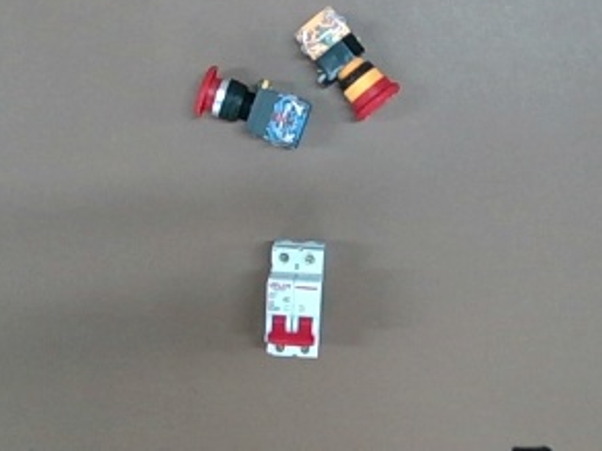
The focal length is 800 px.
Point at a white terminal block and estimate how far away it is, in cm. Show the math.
Pixel: (293, 295)
Edge pixels: (291, 354), (297, 241)
Size in pixels = √((297 − 291)² + (354 − 241)²) = 113 px
Real size ≈ 7.6 cm
Distance = focal length × real size ÷ size in pixels = 800 × 7.6 ÷ 113 = 53.8 cm
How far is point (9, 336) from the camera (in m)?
0.603
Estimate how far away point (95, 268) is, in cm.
59.5
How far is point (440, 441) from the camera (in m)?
0.603
